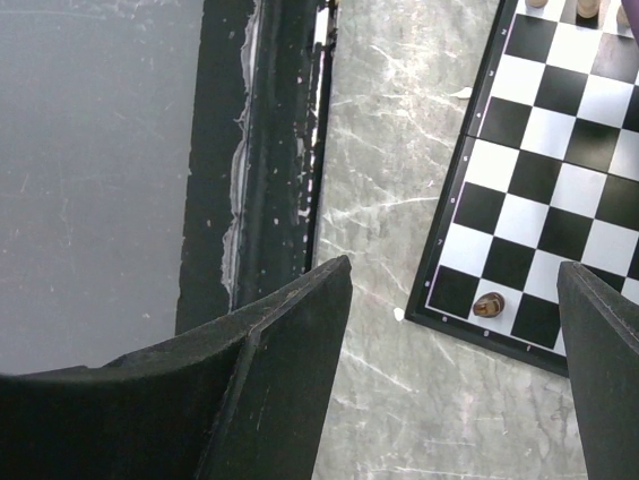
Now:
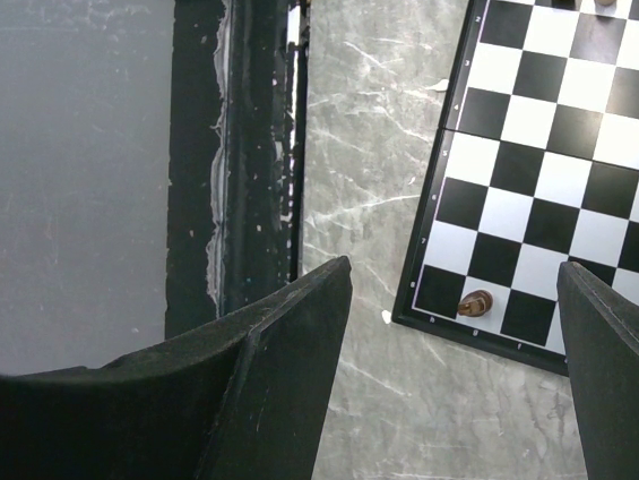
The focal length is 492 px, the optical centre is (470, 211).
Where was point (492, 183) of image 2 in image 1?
[510, 190]
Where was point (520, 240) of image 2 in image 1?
[534, 246]
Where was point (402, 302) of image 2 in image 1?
[415, 301]
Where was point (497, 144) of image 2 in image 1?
[516, 152]
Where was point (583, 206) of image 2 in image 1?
[596, 217]
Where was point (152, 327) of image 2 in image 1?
[163, 314]
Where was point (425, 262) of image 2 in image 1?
[441, 262]
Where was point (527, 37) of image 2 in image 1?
[551, 52]
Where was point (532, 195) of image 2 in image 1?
[547, 203]
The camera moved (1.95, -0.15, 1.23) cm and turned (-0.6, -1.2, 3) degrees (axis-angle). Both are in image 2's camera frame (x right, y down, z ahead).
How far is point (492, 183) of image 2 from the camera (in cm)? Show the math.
Match in image 1: (510, 190)
Lens distortion: small
With the camera's turn undone = (510, 190) rotated by (0.6, 1.2, -3) degrees = (519, 182)
Shift in x = 519 - 492 = 27 px
Pixels from centre = 519 - 470 = 49 px
Depth = (focal length * move right - pixels from centre * move ahead) / shift = (492 * 1.95 - 49 * 1.23) / 27 = (959.4 - 60.27) / 27 = 899.13 / 27 = 33.3 cm
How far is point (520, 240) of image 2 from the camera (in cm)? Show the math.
Match in image 1: (534, 246)
Lens distortion: small
With the camera's turn undone = (534, 246) rotated by (0.6, 1.2, -3) degrees = (546, 237)
Shift in x = 546 - 520 = 26 px
Pixels from centre = 546 - 470 = 76 px
Depth = (focal length * move right - pixels from centre * move ahead) / shift = (492 * 1.95 - 76 * 1.23) / 26 = (959.4 - 93.48) / 26 = 865.92 / 26 = 33.3 cm
